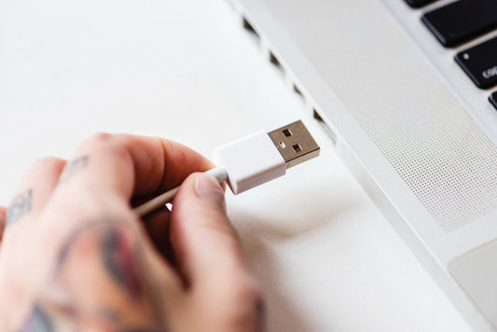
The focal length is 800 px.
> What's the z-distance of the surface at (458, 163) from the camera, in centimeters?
26.1
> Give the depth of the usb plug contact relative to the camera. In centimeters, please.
26.8
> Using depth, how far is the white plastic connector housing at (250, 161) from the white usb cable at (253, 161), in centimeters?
0.1
